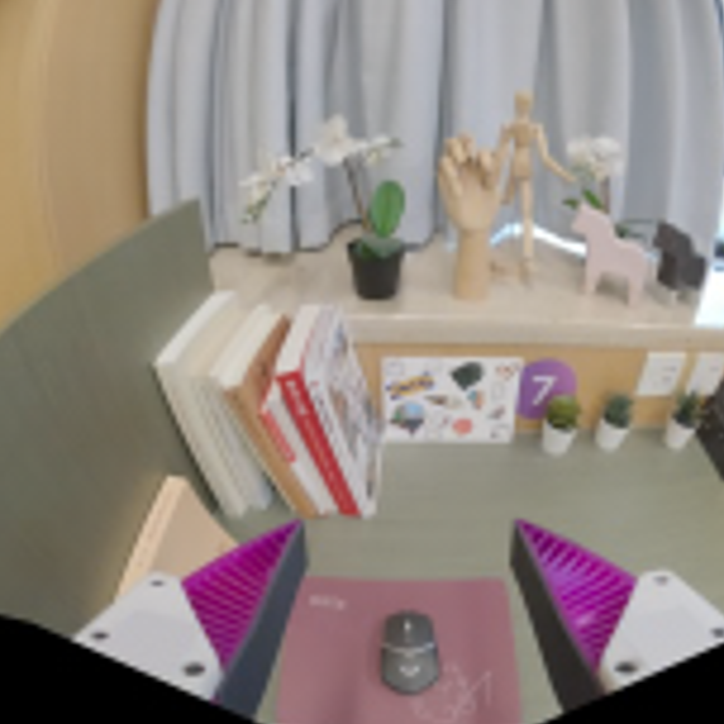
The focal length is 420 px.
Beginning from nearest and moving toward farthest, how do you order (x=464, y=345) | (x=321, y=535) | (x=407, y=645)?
(x=407, y=645) < (x=321, y=535) < (x=464, y=345)

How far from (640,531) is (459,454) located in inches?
12.45

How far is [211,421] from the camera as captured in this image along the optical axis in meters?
0.479

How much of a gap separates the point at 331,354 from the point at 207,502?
11.01 inches

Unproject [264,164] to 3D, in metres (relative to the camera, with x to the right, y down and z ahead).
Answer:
(-0.137, -0.266, 0.510)

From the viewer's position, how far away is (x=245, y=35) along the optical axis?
59.5 cm

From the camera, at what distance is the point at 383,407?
2.148 ft

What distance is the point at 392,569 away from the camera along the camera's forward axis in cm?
48.2

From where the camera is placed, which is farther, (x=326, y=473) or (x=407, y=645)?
(x=326, y=473)

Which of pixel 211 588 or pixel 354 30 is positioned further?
pixel 354 30

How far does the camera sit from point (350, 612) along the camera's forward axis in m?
0.433

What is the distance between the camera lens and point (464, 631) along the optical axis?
1.300 ft

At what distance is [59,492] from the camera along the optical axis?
0.263 m

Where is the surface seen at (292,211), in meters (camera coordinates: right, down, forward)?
(-0.145, -0.305, 0.808)

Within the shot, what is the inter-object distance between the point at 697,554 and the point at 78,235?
1160 mm

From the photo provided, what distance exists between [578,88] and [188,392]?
0.956 m

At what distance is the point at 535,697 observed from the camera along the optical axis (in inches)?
12.12

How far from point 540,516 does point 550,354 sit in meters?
0.244

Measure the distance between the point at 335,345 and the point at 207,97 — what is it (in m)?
0.633

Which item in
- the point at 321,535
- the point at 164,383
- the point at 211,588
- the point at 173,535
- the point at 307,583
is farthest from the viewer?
the point at 321,535

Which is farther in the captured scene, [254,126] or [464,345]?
[254,126]

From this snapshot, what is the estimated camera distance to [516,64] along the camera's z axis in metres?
0.673

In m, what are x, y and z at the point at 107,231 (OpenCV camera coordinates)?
(-0.525, -0.263, 0.698)
